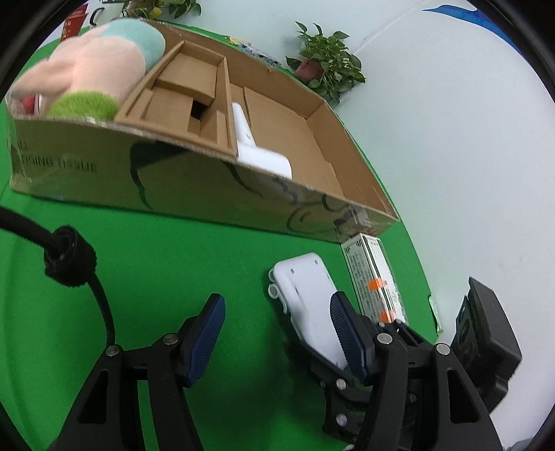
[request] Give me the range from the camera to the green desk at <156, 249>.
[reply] 13.4 centimetres
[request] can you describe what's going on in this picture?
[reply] a black robot gripper is reaching toward a white object with rounded corners on a green surface, with a small printed box just behind it. further back there's a big open cardboard box with a soft pastel toy and some smaller cardboard pieces inside. a leafy potted plant and a pale wall are in the background.
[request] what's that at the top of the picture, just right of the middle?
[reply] a leafy green potted plant
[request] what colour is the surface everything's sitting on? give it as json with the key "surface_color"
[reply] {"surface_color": "green"}
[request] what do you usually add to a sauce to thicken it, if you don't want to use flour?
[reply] cornstarch mixed with cold water
